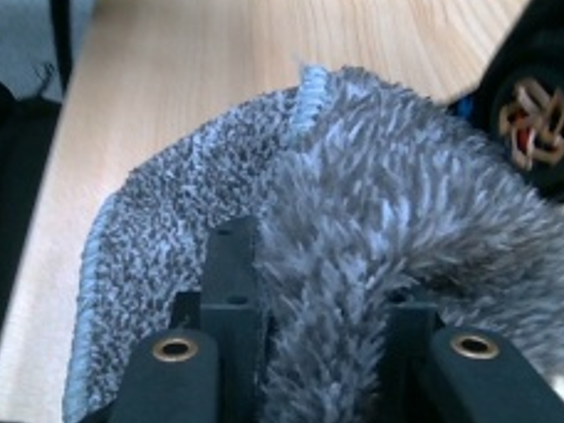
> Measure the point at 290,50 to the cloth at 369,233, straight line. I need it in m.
0.21 m.
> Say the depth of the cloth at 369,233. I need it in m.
0.08 m.
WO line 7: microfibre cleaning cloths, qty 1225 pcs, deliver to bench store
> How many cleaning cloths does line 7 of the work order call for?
Line 7 calls for 1225 pcs.
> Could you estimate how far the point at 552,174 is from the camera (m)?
0.09 m.
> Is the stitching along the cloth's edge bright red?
No, it's light blue.
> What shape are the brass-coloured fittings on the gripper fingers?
They're round rings with a dark hole in the middle.
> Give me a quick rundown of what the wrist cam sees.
A fluffy grey cloth with light blue stitched edging is bunched up between two dark gripper fingers. It's over a pale wood-grain surface. At the right edge there's a black holder or container with some small tan pieces in it.
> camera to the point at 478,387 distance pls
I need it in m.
0.06 m.
